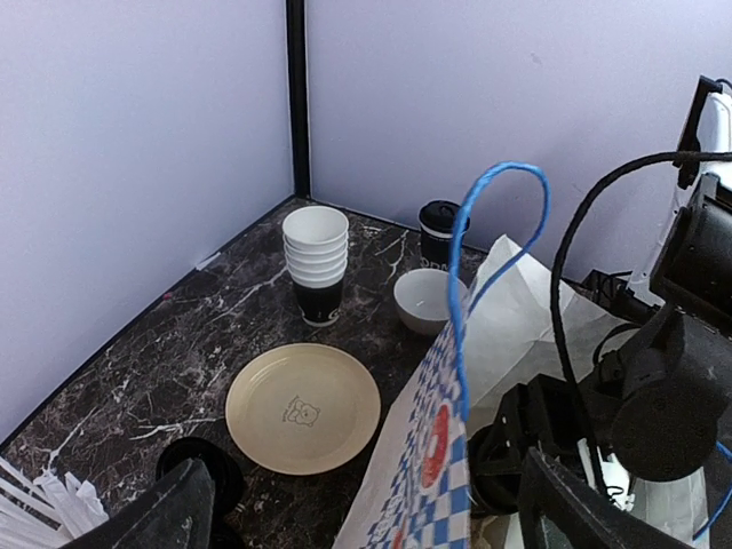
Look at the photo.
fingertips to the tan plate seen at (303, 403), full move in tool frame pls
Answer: left by 75 millimetres, then down by 270 millimetres, then forward by 326 millimetres
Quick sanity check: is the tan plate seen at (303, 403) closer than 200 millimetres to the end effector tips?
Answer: nope
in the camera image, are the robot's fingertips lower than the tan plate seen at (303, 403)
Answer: yep
